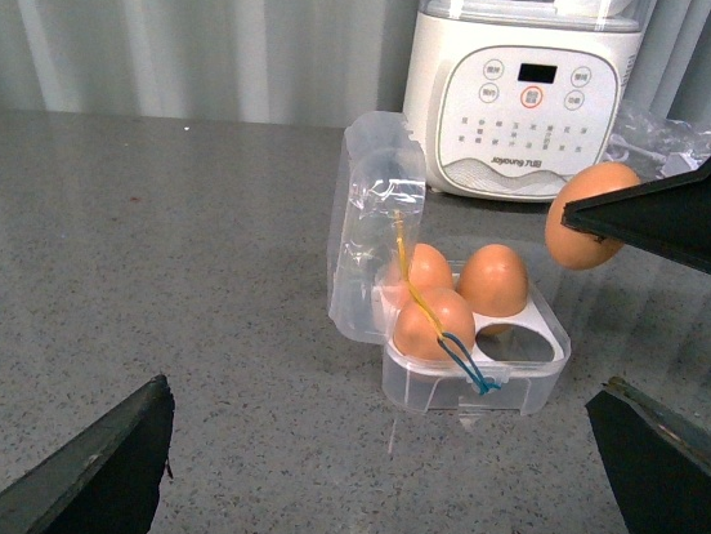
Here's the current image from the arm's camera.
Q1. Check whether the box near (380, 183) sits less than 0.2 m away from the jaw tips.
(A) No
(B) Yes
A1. (B)

